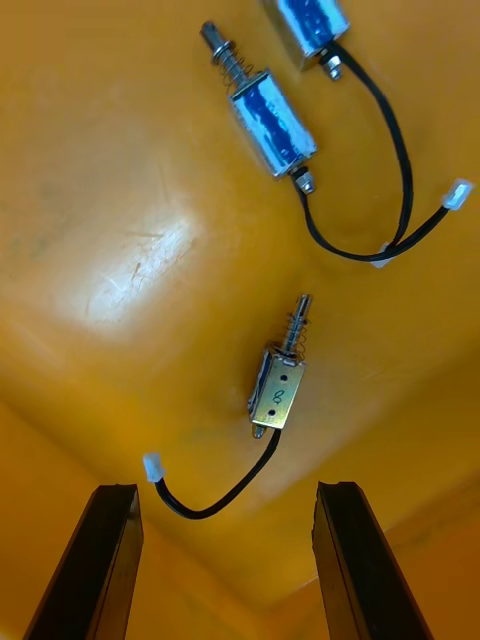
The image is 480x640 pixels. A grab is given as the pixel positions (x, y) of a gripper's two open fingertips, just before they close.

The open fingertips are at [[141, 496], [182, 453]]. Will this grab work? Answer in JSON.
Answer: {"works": true}

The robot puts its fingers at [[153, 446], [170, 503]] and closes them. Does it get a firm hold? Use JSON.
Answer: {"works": false, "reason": "slips"}

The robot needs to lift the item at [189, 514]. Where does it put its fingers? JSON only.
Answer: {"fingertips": [[158, 510], [202, 467]]}

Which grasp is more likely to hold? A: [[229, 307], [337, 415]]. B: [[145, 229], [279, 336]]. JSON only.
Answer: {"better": "A", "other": "finger_hits_object"}

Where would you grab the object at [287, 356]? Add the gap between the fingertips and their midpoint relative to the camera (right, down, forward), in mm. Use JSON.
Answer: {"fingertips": [[236, 348], [323, 370]], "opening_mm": 36, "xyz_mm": [20, 20, 156]}

